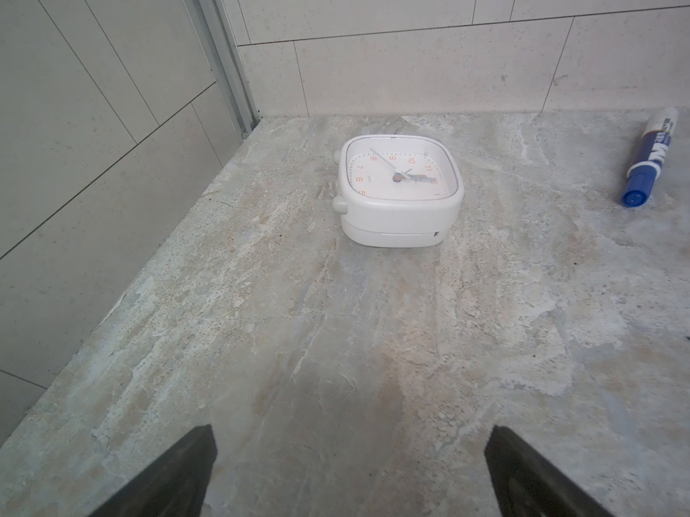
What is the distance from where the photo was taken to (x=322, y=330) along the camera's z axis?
189 millimetres

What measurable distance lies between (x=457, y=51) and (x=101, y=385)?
0.444 metres

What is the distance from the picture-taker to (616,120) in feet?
0.993

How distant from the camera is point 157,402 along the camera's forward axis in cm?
17.3

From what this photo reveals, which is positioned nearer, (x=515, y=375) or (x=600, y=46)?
(x=515, y=375)

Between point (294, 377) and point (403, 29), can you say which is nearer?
point (294, 377)

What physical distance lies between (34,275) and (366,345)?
0.253 metres

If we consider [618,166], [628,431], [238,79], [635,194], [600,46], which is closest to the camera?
[628,431]

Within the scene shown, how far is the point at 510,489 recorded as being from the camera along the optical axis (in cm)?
7.6

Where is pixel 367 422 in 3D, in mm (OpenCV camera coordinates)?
(12, 82, 150)

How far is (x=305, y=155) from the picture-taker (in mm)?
344

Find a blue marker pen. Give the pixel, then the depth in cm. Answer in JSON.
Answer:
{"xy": [648, 160], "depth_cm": 22.5}

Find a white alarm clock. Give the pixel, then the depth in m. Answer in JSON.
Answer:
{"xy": [399, 192], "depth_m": 0.205}

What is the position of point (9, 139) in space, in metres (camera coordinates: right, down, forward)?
(-0.237, -0.079, 0.212)

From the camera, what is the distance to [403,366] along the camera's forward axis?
0.166 metres

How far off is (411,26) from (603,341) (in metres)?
0.349

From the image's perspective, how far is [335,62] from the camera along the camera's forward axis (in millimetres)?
382

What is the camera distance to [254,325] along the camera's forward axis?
19.9 centimetres

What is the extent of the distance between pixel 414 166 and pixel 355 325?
0.130 m
